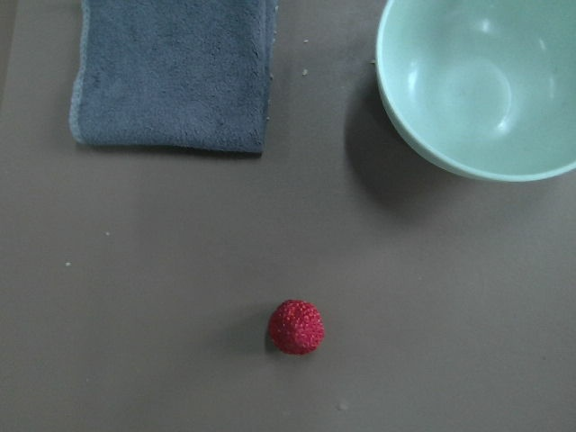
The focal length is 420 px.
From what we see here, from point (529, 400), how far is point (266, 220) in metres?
0.194

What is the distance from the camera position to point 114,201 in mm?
271

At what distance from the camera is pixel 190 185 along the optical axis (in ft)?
0.888

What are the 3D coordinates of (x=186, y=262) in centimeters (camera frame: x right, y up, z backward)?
(-6.5, -3.0, -26.5)

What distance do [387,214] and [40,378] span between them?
242 mm

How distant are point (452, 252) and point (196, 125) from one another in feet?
0.587

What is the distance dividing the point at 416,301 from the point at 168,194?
0.562ft

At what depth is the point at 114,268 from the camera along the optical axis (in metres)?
0.266

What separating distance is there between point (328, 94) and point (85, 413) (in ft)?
0.831

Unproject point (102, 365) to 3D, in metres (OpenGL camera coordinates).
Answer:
(-0.117, -0.095, -0.260)

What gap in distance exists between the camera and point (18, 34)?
286mm

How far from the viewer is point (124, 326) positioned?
0.262 meters

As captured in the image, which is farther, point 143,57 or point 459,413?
point 143,57

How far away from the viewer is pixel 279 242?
26.5cm

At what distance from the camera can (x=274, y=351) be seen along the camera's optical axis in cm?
25.7

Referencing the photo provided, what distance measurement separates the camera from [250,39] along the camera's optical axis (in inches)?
10.50

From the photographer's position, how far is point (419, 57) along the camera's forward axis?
261 mm

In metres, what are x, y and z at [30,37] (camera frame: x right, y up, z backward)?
(-0.178, 0.122, -0.285)

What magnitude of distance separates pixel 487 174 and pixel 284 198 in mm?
118
